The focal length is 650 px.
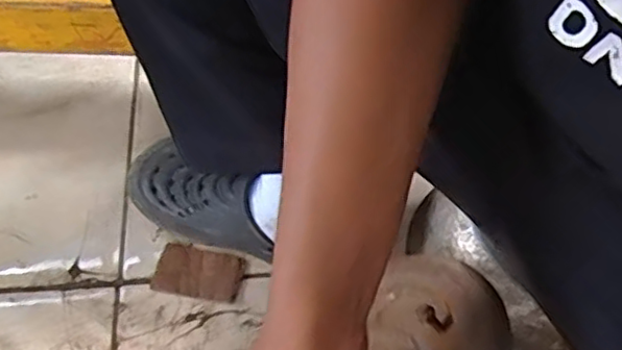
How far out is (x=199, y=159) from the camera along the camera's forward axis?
594 mm

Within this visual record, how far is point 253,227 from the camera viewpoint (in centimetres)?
59.2

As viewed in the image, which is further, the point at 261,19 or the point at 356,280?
the point at 261,19

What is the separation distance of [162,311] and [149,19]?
0.282 metres

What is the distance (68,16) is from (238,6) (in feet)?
0.781

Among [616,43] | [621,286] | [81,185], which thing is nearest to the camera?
[616,43]

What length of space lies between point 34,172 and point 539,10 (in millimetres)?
566

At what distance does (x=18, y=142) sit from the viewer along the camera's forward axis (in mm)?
717

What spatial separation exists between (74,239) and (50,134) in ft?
0.448

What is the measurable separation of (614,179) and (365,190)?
13.9 centimetres

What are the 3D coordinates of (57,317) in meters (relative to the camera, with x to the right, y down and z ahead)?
(-0.241, 0.135, 0.622)

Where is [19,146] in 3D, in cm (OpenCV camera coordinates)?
(-31.9, -3.1, 71.6)

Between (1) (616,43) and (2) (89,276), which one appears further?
(2) (89,276)

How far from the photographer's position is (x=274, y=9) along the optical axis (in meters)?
0.434

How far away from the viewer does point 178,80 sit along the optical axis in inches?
20.39

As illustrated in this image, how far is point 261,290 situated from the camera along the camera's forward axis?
0.641 m

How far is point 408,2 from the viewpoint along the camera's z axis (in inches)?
12.76

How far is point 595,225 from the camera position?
0.372 m

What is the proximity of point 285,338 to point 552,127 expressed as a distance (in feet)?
0.621

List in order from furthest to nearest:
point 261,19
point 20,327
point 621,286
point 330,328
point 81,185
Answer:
1. point 81,185
2. point 20,327
3. point 261,19
4. point 621,286
5. point 330,328

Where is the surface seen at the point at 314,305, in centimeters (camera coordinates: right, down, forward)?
(0.2, 6.5, 32.4)

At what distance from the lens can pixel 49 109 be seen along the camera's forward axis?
0.736 meters

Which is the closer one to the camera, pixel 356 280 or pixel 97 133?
pixel 356 280
